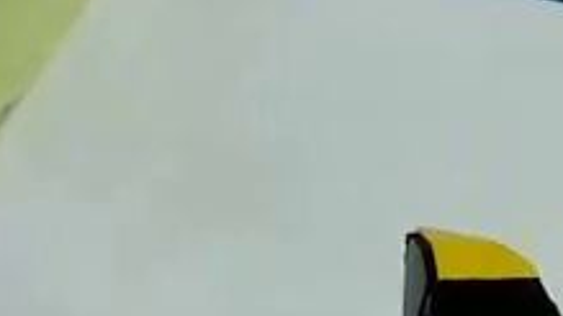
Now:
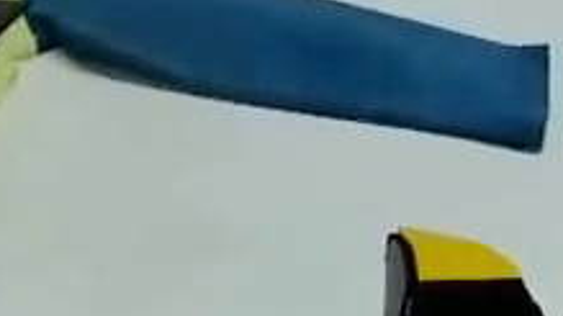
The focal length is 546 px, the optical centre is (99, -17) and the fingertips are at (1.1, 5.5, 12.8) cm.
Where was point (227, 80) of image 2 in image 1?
out of view
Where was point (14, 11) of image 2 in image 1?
out of view
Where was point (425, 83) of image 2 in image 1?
out of view
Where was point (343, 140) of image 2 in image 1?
[422, 3]
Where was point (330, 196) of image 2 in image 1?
[406, 67]
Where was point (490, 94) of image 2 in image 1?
out of view
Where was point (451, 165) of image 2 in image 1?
[525, 25]
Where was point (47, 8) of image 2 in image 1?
out of view
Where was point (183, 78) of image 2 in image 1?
out of view
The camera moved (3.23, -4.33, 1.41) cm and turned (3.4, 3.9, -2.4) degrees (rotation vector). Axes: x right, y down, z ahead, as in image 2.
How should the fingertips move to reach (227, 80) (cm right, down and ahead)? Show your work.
Same point in image 1: out of view, so can't triangulate
Depth by eye ~ 27.0 cm
Right of the camera ~ 6.5 cm
Down from the camera ~ 5.0 cm
From the fingertips = (right, down, depth) - fingertips = (6.5, 5.0, 27.0) - (1.1, 5.5, 12.8) = (5.4, -0.5, 14.2) cm
Between the fingers? no
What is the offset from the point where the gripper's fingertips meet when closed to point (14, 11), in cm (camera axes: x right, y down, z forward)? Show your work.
Same point in image 1: out of view, so can't triangulate
Depth by eye ~ 35.1 cm
Right of the camera = (x - centre x) * depth / focal length = (14 - 99) * 35.1 / 546 = -5.5 cm
Down from the camera = (y - centre y) * depth / focal length = (11 - (-17)) * 35.1 / 546 = 1.8 cm
From the fingertips = (right, down, depth) - fingertips = (-5.5, 1.8, 35.1) - (1.1, 5.5, 12.8) = (-6.6, -3.7, 22.3) cm
Between the fingers? no
